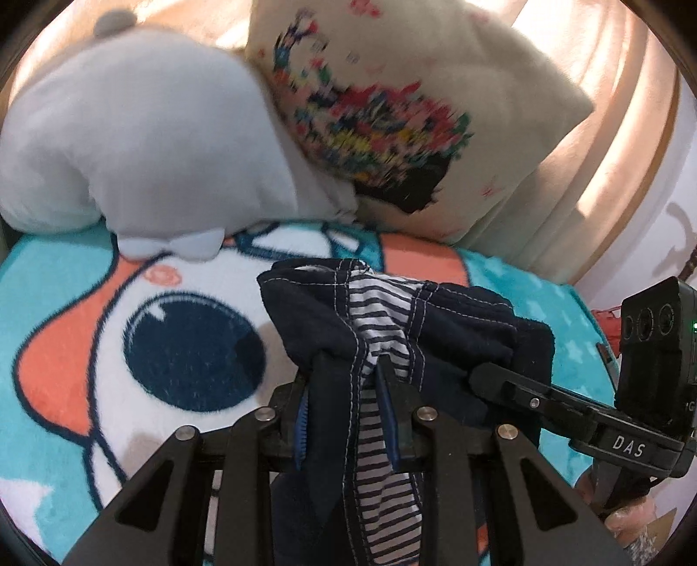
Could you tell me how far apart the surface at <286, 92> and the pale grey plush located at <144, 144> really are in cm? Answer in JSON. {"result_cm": 12.6}
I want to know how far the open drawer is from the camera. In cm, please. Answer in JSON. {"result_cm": null}
